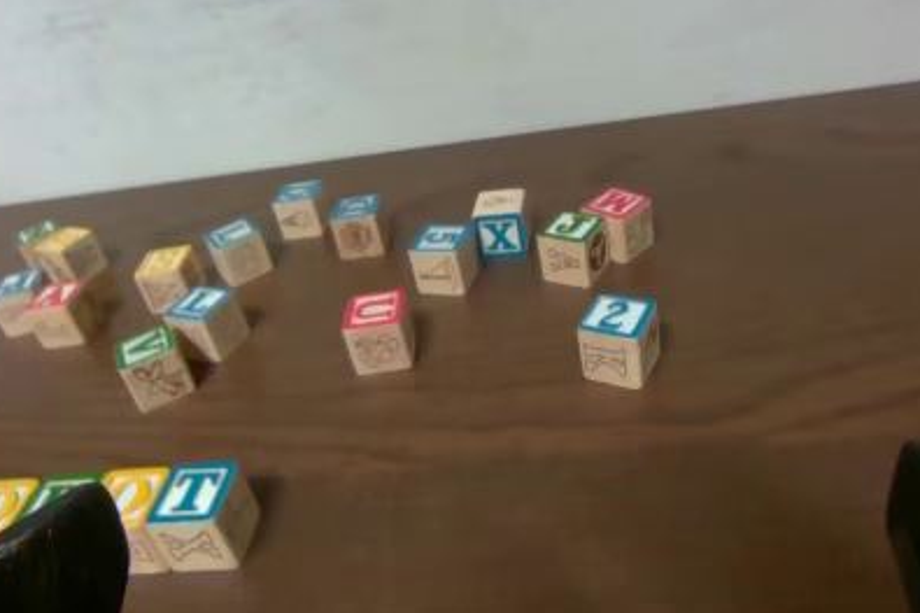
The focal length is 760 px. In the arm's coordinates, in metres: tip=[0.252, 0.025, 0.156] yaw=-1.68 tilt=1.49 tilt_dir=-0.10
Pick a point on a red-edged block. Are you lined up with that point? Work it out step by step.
Red-edged block: at (378, 308)
Going straight down, the gripper lands: below the image
Offset right in the image ≈ -0.074 m
Offset up in the image ≈ 0.256 m
Image right, in the arm's axes = (cos(yaw), sin(yaw)) = (cos(-1.68), sin(-1.68)) = (-0.109, -0.994)
Image up, in the arm's axes = (-sin(yaw), cos(yaw)) = (0.994, -0.109)
Move = offset right × image right + offset up × image up = -0.074 × (-0.109, -0.994) + 0.256 × (0.994, -0.109) = (0.263, 0.046) m
Target = tip + move = (0.252, 0.025) + (0.263, 0.046) = (0.515, 0.071) m
Length of the move = √(0.263² + 0.046²) = 0.267 m
Lined up (within 0.02 m)? 0.267 ≥ 0.02, so no
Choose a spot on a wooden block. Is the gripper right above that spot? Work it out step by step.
Wooden block: at (620, 320)
Going straight down, the gripper lands: below the image
Offset right in the image ≈ 0.042 m
Offset up in the image ≈ 0.219 m
Image right, in the arm's axes = (cos(yaw), sin(yaw)) = (cos(-1.68), sin(-1.68)) = (-0.109, -0.994)
Image up, in the arm's axes = (-sin(yaw), cos(yaw)) = (0.994, -0.109)
Move = offset right × image right + offset up × image up = 0.042 × (-0.109, -0.994) + 0.219 × (0.994, -0.109) = (0.213, -0.066) m
Target = tip + move = (0.252, 0.025) + (0.213, -0.066) = (0.465, -0.041) m
Length of the move = √(0.213² + (-0.066)²) = 0.223 m
Lined up (within 0.02 m)? 0.223 ≥ 0.02, so no
